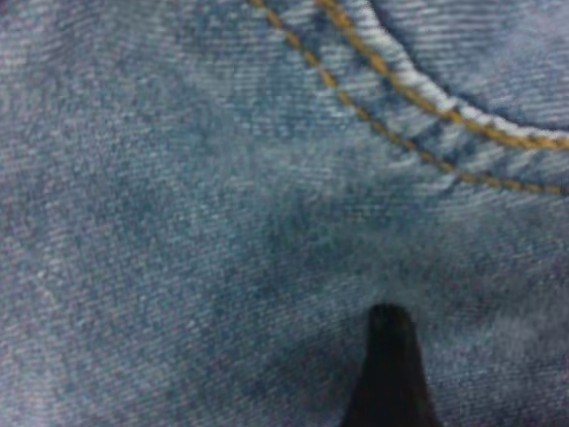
- Can you tell how far the point at (380, 328) is from the camera? Reply in plain English.
- It's roughly 115 millimetres from the lens.
- Which one is farther, camera-wise: the point at (522, 368) or the point at (422, 425)? Reply in plain English.
- Farther: the point at (522, 368)
- Is the point at (390, 321) nearer to the point the photo was taken from than the point at (364, 414)?
- no
- Based on this photo, what's the distance between the point at (390, 321) and the point at (364, 414)? Reply in plain English.
- Best guess: 31 millimetres.
- Give the depth of the point at (558, 406) relative to the camera. Reply in plain English.
- Looks like 116 millimetres.
- What's the depth to the point at (538, 335)? Reply in plain English.
- I'd estimate 117 millimetres.
